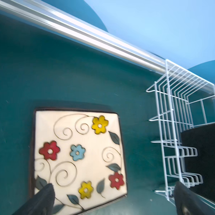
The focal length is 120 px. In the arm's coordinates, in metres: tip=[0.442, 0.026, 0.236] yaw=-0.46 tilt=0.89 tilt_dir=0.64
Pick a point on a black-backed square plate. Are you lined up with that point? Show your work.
Black-backed square plate: at (212, 158)
Spot straight below the gripper: (66, 170)
Gap right in the picture: about 0.372 m
Gap up in the picture: about 0.021 m
Picture right, in the arm's axes = (cos(yaw), sin(yaw)) = (cos(-0.46), sin(-0.46)) = (0.896, -0.444)
Picture up, in the arm's axes = (-sin(yaw), cos(yaw)) = (0.444, 0.896)
Move = gap right * picture right + gap up * picture up = 0.372 * (0.896, -0.444) + 0.021 * (0.444, 0.896) = (0.343, -0.146) m
New position = tip + move = (0.442, 0.026) + (0.343, -0.146) = (0.785, -0.120) m
Length of the move = sqrt(0.343^2 + (-0.146)^2) = 0.373 m
Lined up (within 0.02 m)? 0.373 >= 0.02, so no
